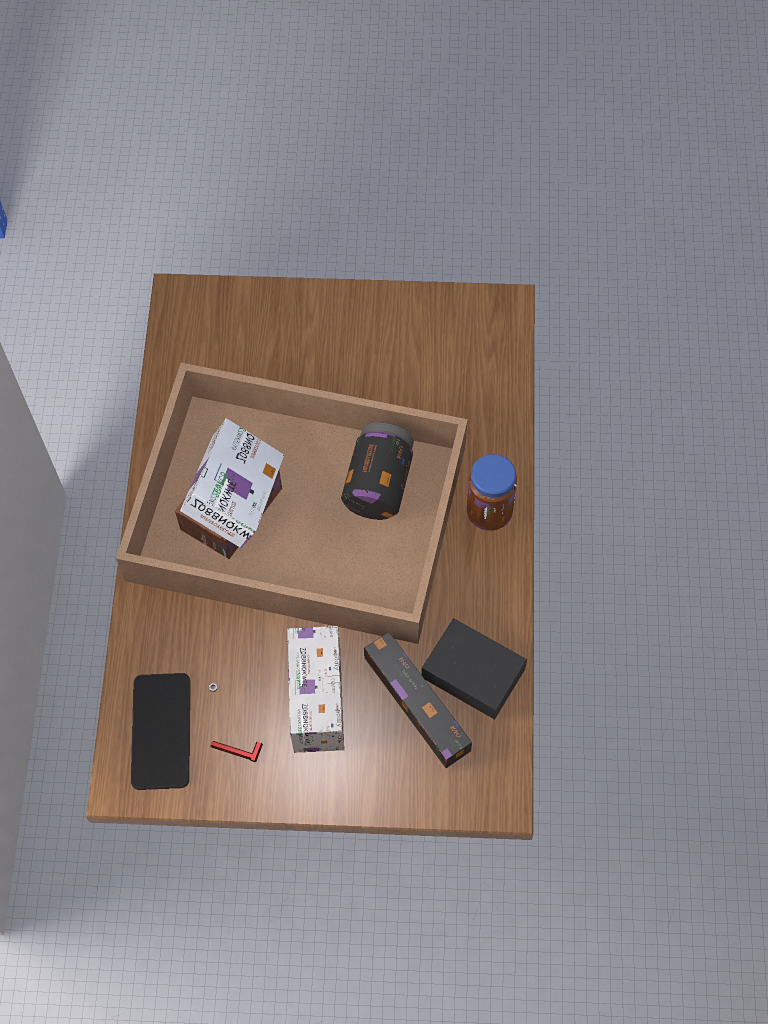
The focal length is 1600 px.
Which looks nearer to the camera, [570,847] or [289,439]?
[289,439]

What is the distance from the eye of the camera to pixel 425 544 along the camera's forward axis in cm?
214.1

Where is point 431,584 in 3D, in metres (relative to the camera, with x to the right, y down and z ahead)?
(0.062, 0.095, 2.099)

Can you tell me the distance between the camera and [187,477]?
218.8cm

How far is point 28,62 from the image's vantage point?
138.33 inches

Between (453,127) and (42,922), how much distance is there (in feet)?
6.008

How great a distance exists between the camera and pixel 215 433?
212.9 cm

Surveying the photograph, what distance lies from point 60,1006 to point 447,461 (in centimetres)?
117.8

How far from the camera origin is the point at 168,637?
6.859 feet

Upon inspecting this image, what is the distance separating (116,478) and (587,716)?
1001 millimetres

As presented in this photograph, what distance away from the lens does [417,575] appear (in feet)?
6.960

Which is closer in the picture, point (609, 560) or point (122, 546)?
point (122, 546)

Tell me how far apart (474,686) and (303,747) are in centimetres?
22.8

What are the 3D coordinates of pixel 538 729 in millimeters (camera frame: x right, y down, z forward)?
(275, 387, 2846)

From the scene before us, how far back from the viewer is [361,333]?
90.06 inches

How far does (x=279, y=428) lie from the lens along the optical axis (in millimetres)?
2219
